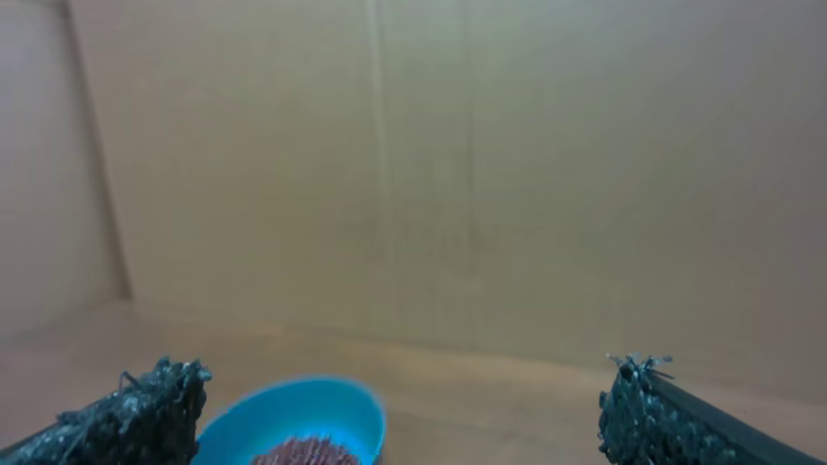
Prompt: How far sideways must you move the gripper to be aligned with the blue scoop, in centimetres?
Response: left: 9.8

Prompt: Is the blue scoop beyond where the jaws end up after a 10cm advance along their pointing direction?
Response: Yes.

